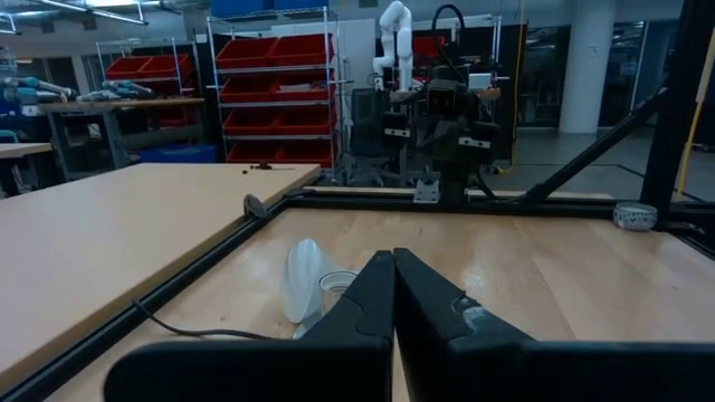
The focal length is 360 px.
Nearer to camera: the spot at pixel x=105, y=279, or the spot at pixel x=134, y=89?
The spot at pixel x=105, y=279
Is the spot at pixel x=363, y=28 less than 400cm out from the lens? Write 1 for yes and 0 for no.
1
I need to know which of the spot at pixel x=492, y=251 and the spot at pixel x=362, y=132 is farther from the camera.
The spot at pixel x=362, y=132
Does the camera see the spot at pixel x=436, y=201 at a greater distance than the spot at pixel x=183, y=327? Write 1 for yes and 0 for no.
1
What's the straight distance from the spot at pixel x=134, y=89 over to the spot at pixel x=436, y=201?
344.3cm
